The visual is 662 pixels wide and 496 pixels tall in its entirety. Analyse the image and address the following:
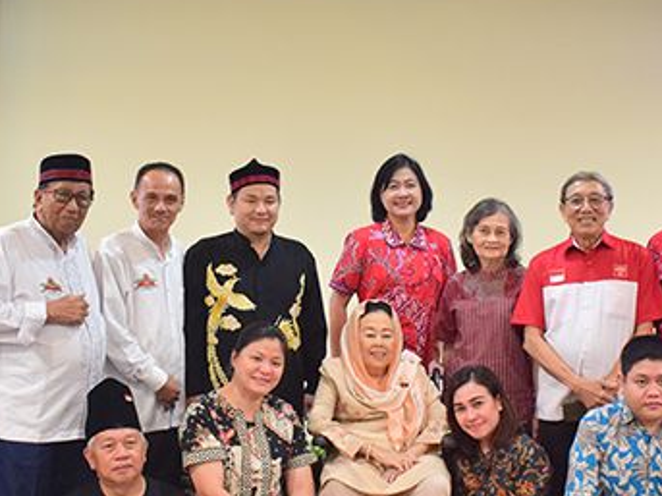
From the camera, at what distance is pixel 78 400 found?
3.14 metres

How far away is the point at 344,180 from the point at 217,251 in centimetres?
217

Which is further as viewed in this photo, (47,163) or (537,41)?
(537,41)

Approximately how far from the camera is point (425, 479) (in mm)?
3031

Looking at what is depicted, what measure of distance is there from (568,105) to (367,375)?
2.83 metres

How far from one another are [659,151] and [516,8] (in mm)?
1164

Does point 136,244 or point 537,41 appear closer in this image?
point 136,244

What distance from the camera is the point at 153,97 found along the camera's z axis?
537cm

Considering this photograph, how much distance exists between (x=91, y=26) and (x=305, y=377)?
2807mm

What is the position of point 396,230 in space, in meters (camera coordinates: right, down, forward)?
(0.25, -0.06, 3.56)

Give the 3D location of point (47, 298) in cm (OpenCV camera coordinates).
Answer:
(-91, 16, 312)

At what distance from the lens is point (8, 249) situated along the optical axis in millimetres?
3088

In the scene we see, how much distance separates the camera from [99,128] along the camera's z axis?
538 centimetres

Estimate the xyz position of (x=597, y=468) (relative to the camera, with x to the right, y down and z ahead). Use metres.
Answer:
(0.80, 0.66, 2.86)

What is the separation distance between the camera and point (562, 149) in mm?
5451

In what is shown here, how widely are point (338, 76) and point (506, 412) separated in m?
2.81

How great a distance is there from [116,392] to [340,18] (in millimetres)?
3137

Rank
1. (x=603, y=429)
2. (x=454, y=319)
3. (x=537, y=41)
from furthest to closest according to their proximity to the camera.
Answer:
(x=537, y=41), (x=454, y=319), (x=603, y=429)

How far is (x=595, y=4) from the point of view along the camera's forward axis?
17.7ft

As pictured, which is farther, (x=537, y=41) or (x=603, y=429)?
(x=537, y=41)

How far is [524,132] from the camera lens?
545cm

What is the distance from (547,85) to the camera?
17.8 feet

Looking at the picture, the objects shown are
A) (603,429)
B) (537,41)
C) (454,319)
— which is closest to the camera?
(603,429)
